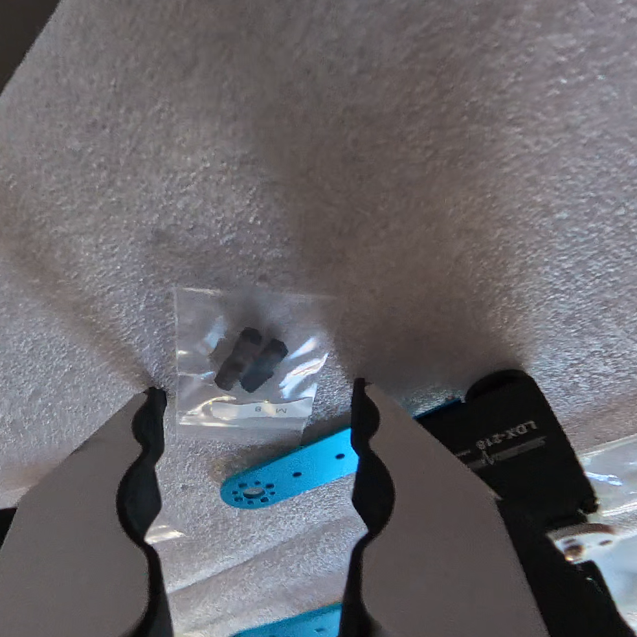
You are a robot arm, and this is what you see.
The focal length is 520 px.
(1) Check whether the distance from the camera to the spot at pixel 616,221 is below 8 cm.
Solution: No
(2) How far off is the spot at pixel 554,101 from whoever took this picture?
Solution: 11.3 cm
(3) Depth reading at the spot at pixel 548,118?
Solution: 11.5 cm
(4) distance camera the spot at pixel 578,626
Solution: 6.7 cm
